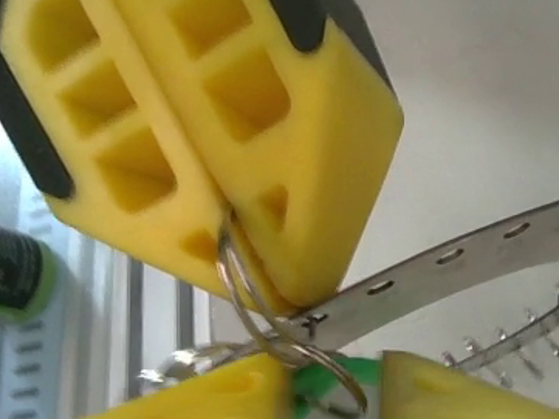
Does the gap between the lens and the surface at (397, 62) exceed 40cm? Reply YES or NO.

NO

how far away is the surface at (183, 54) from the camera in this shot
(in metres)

0.082m

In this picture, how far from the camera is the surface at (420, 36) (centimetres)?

28.7cm

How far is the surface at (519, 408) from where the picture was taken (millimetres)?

71mm

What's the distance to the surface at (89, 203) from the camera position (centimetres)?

9.0cm

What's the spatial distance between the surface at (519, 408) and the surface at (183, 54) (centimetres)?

6.2cm

